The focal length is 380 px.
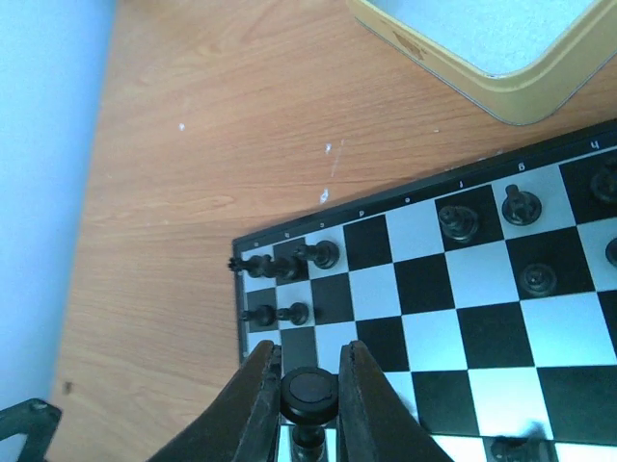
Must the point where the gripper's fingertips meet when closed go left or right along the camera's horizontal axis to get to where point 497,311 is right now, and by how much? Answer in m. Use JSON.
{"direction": "right", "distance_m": 0.096}

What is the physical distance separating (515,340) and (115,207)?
1.534ft

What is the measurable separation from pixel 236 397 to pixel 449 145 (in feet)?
0.71

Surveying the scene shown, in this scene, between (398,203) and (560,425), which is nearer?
(560,425)

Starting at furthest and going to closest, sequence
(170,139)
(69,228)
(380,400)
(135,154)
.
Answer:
(69,228) > (135,154) > (170,139) > (380,400)

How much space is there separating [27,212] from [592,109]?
64.6cm

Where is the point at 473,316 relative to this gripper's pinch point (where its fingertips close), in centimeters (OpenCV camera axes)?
(8.6, 1.3, 10.2)

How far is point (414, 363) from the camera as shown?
0.697ft

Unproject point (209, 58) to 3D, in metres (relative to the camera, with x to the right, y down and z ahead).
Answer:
(-0.107, -0.187, 0.409)

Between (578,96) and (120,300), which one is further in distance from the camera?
(120,300)

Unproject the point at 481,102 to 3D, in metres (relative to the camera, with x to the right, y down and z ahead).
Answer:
(0.101, -0.074, 0.218)

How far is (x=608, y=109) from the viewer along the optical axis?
0.626ft

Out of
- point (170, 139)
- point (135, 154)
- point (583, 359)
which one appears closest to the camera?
point (583, 359)

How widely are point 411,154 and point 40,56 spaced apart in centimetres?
59.1

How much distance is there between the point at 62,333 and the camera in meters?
0.52

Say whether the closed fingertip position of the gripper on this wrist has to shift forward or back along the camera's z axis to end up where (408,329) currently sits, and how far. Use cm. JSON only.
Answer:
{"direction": "forward", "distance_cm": 12.2}

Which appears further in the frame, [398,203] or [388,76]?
[388,76]

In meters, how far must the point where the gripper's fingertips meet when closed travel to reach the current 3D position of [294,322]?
0.17

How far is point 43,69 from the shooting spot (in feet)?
1.82

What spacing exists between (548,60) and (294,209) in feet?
0.63

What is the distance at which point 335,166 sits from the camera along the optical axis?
0.29 meters

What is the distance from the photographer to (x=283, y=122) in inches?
12.85

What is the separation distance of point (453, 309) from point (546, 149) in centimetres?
9.5

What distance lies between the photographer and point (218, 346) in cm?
33.1

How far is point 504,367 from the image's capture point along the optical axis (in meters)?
0.19

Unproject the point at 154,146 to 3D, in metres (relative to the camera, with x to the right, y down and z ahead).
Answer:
(-0.183, -0.099, 0.448)

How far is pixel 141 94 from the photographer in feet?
1.60
